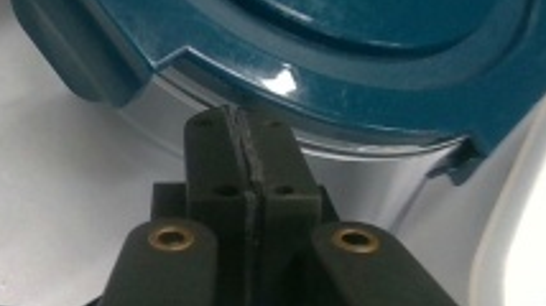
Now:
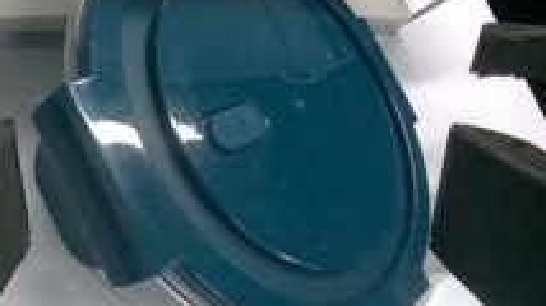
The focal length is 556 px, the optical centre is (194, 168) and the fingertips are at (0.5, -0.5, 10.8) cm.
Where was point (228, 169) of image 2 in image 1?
out of view
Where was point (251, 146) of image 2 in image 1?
out of view
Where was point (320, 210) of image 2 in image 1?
out of view
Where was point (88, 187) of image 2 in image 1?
out of view
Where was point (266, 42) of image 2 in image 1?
out of view
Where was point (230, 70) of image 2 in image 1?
out of view
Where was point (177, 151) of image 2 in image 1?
out of view
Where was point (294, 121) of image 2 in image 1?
out of view
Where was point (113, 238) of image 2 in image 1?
[96, 45]
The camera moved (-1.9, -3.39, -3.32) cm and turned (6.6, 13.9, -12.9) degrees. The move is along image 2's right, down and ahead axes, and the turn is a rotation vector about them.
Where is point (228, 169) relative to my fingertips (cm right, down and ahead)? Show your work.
Match in image 1: out of view, so can't triangulate
Depth by eye: about 15.0 cm
Right of the camera = (x - centre x) * depth / focal length = (228 - 194) * 15.0 / 556 = 0.9 cm
Down from the camera = (y - centre y) * depth / focal length = (169 - 168) * 15.0 / 556 = 0.0 cm
From the fingertips = (right, down, depth) - fingertips = (0.9, 0.0, 15.0) - (0.5, -0.5, 10.8) = (0.4, 0.5, 4.2) cm
Would closing now pinch that exact spot? no
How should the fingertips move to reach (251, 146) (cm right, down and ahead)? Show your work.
Match in image 1: out of view, so can't triangulate
Depth by eye: about 15.9 cm
Right of the camera = (x - centre x) * depth / focal length = (251 - 194) * 15.9 / 556 = 1.6 cm
Down from the camera = (y - centre y) * depth / focal length = (146 - 168) * 15.9 / 556 = -0.6 cm
From the fingertips = (right, down, depth) - fingertips = (1.6, -0.6, 15.9) - (0.5, -0.5, 10.8) = (1.1, -0.1, 5.1) cm
Would closing now pinch that exact spot? no
